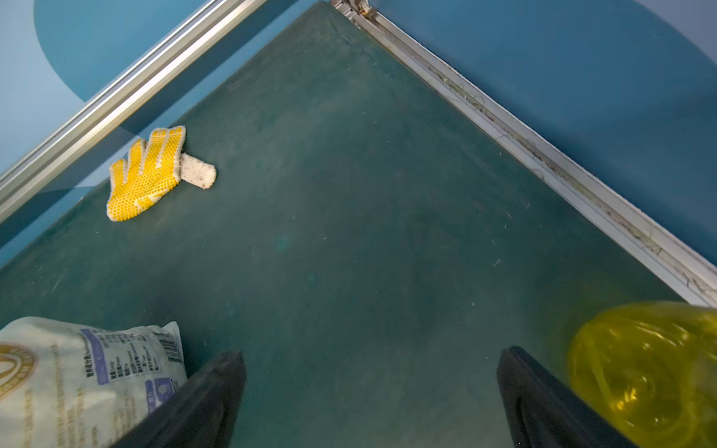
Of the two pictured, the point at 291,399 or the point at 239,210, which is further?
the point at 239,210

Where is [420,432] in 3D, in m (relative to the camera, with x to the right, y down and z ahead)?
(0.050, 0.154, 0.217)

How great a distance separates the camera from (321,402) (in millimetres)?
245

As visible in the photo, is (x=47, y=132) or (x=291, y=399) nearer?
(x=291, y=399)

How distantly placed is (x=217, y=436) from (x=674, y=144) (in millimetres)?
310

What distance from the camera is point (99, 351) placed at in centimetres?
22.8

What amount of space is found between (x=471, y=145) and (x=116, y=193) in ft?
1.571

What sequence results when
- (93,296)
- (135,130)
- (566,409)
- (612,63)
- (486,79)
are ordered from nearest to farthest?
(566,409) < (612,63) < (486,79) < (93,296) < (135,130)

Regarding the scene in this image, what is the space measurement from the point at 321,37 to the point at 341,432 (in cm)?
46.5

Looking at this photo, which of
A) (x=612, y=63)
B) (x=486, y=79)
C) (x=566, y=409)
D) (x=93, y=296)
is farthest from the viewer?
(x=93, y=296)

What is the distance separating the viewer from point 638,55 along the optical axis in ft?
0.561

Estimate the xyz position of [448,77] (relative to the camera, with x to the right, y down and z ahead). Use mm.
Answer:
(110, -166, 324)

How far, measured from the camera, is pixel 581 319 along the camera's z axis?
8.34 inches

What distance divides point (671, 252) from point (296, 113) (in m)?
0.406

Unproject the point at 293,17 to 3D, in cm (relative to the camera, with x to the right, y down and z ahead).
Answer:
(-10.6, -31.7, 44.1)

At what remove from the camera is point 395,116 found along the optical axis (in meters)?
0.323

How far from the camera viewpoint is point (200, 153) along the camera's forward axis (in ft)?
1.317

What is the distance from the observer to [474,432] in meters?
0.207

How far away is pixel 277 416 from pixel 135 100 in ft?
1.363

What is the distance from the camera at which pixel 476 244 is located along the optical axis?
0.250 metres

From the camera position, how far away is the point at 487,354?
22.1 cm

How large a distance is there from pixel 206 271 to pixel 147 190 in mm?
157

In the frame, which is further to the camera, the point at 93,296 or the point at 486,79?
the point at 93,296
